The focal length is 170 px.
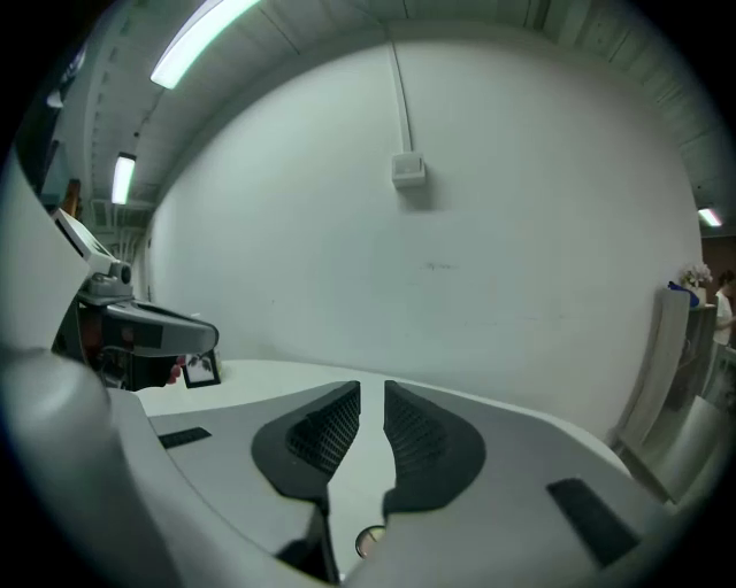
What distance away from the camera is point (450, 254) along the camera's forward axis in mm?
431

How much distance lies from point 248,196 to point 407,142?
70.0 cm

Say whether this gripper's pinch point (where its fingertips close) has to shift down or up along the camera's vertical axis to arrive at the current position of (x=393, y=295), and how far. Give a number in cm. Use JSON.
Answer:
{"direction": "up", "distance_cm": 5.4}

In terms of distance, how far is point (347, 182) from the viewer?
1.609 ft

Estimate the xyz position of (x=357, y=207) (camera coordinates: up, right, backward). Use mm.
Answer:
(270, -48, -492)

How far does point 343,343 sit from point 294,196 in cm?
55.1

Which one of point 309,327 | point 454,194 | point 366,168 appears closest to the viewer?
point 454,194

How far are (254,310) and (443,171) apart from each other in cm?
86.3

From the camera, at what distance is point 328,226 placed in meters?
0.53

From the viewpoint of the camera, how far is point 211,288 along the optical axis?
78.6 centimetres

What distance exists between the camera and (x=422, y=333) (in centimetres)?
47.2

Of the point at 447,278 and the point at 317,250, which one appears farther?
the point at 317,250

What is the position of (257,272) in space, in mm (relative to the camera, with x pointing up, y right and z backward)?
(98, -484, -645)

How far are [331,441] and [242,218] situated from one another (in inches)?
36.56

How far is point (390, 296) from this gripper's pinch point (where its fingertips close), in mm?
391

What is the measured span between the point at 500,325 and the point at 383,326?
330 millimetres

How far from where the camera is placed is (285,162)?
1.811ft

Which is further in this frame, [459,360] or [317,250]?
[317,250]

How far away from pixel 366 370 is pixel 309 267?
38.7 centimetres

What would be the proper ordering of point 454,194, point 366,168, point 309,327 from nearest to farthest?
point 454,194, point 366,168, point 309,327

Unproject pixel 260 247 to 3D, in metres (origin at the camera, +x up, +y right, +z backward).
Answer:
(0.200, -0.460, -0.625)

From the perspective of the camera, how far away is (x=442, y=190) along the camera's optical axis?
1.367 feet

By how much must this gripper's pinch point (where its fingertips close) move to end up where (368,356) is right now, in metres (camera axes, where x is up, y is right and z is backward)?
(-0.136, -0.007, -0.420)

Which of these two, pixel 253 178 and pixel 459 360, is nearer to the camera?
pixel 459 360

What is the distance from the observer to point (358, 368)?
0.54m

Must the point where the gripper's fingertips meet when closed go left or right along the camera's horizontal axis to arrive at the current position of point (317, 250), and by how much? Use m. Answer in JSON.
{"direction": "left", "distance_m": 0.173}

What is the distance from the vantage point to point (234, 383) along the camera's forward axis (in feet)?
1.36
